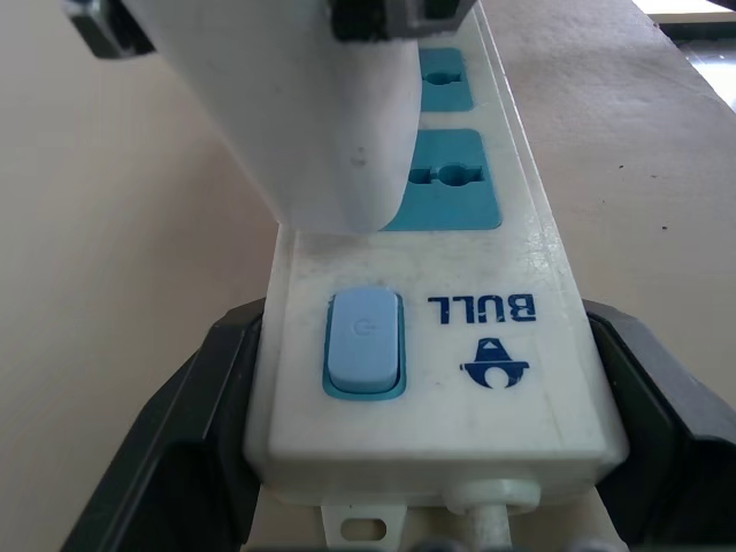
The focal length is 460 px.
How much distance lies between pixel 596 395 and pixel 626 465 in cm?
1.1

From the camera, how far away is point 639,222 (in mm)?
140

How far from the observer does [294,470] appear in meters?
0.067

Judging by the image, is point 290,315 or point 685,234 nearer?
point 290,315

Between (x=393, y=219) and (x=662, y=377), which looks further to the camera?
(x=393, y=219)

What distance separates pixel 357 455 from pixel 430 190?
5.5 centimetres

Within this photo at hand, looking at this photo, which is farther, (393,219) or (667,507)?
(393,219)

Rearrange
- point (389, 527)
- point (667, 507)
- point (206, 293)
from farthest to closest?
point (206, 293)
point (389, 527)
point (667, 507)

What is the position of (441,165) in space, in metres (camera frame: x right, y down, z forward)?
(0.016, -0.025, 0.098)

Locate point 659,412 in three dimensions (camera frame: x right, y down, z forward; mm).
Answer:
(39, 18, 60)

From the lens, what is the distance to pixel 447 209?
9.2cm

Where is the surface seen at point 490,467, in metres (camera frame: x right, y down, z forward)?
(0.018, 0.028, 0.066)

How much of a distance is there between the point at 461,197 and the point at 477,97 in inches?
1.45

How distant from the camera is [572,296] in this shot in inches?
3.11

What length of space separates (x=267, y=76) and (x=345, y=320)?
0.038m

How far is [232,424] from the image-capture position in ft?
0.213

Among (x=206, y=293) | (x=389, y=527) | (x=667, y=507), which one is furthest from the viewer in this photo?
(x=206, y=293)

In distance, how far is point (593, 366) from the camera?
71 millimetres

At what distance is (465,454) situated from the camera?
0.065 meters

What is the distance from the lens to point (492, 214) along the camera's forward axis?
0.298 feet

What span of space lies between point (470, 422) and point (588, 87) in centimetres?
17.4

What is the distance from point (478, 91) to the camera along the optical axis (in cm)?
11.6

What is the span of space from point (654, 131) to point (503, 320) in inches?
5.46
